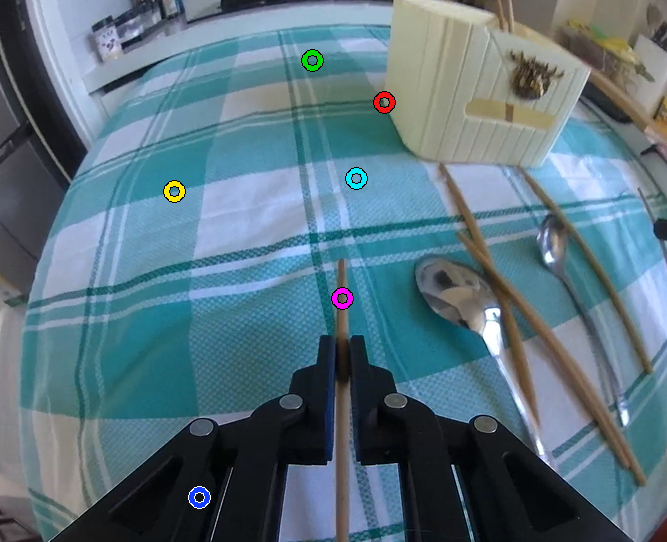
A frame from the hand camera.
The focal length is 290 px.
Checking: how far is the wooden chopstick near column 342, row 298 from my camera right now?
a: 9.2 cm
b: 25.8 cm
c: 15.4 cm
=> c
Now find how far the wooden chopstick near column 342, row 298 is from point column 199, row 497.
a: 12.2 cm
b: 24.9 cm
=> a
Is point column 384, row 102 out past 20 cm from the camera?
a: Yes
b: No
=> a
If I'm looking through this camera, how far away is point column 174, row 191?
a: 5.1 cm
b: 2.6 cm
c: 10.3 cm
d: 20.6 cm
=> d
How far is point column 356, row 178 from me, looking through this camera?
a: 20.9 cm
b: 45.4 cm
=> a
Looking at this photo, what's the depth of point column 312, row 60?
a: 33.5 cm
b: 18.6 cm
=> a
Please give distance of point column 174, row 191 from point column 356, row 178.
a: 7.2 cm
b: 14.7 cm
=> b
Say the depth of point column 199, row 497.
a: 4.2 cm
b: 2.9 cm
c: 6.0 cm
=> a
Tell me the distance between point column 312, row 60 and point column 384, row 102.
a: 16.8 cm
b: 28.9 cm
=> a
